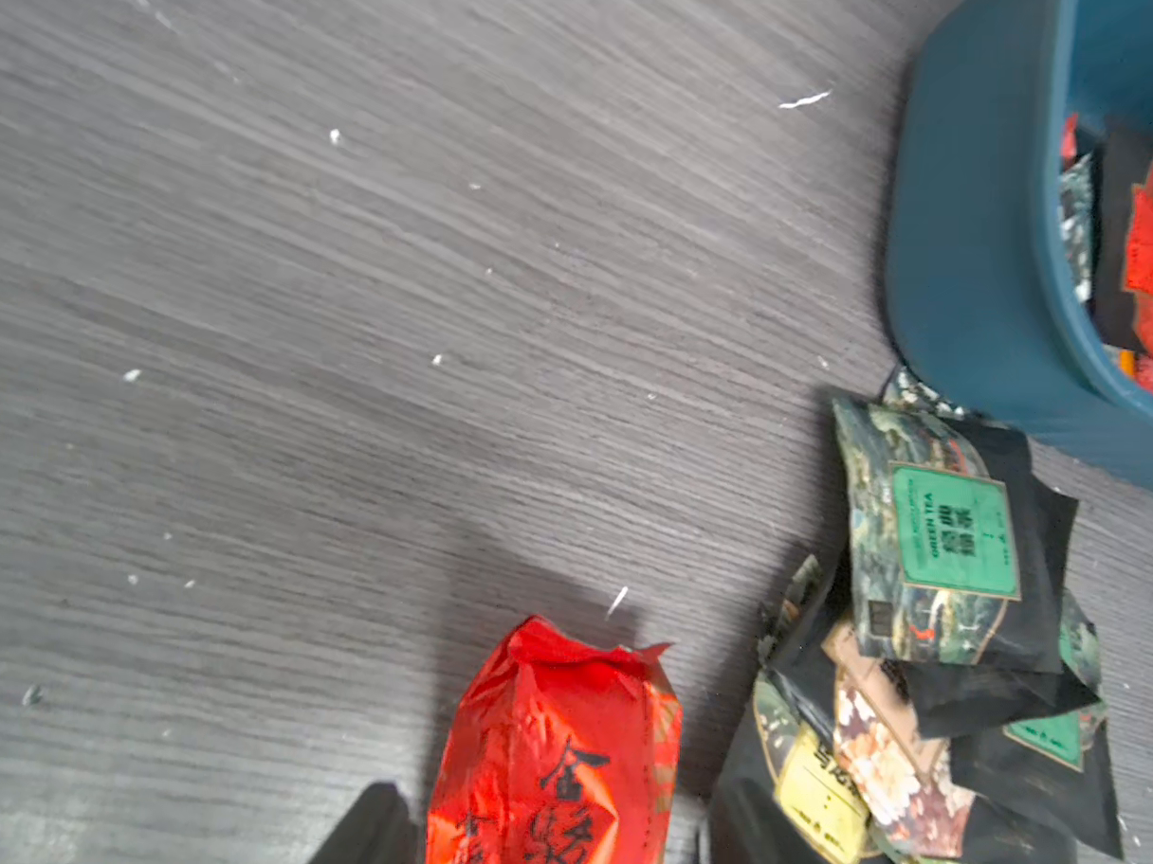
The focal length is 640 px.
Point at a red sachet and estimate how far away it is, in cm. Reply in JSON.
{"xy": [549, 810], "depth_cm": 14.1}
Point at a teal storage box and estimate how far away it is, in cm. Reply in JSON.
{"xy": [1137, 21], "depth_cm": 23.6}
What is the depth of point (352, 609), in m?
0.15
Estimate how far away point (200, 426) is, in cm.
14.4
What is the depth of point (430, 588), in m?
0.16
